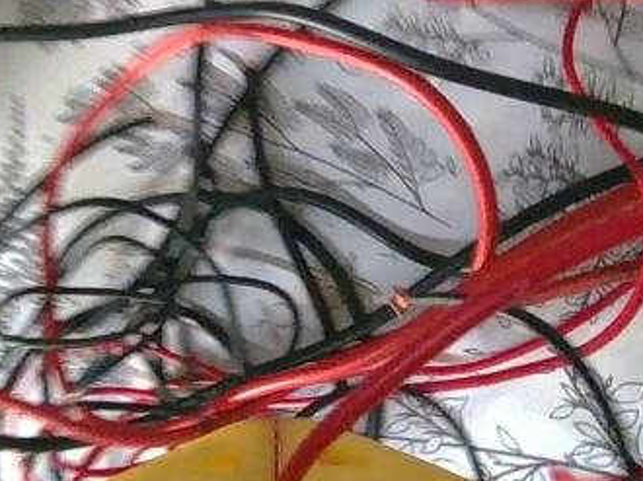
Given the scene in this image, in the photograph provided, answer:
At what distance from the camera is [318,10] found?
164 mm

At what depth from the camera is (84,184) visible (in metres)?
0.20

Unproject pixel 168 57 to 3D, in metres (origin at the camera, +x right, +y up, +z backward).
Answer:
(-0.038, 0.046, -0.186)

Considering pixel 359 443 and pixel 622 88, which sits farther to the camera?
pixel 622 88

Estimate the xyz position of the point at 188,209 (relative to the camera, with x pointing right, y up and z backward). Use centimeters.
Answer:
(-3.2, 0.7, -17.8)

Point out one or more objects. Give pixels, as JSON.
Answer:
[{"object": "red cable", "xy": [417, 369]}]

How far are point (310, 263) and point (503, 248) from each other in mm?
43

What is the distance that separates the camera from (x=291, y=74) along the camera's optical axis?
171mm

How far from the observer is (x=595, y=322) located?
14.4cm

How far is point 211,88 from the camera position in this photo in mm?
180

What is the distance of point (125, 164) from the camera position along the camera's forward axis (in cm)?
19.3

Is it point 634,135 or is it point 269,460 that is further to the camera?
point 634,135

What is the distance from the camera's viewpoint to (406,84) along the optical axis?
0.14 meters

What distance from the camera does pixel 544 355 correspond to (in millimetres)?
148

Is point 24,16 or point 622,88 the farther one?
point 24,16

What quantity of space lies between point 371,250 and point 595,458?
0.06m

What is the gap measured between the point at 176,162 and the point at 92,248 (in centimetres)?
3.4
